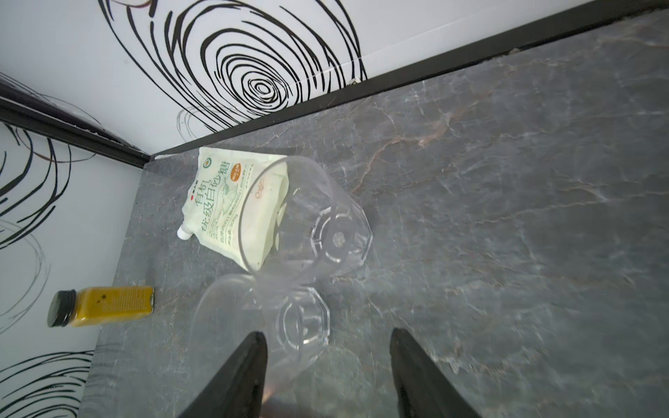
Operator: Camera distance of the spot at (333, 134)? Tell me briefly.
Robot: Along the camera's viewing axis, the spot at (333, 134) is 267 mm out.
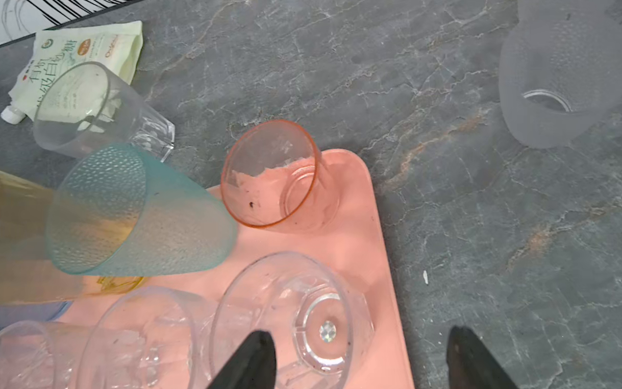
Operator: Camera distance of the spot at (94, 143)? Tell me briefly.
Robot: Along the camera's viewing axis, the spot at (94, 143) is 342 mm out.
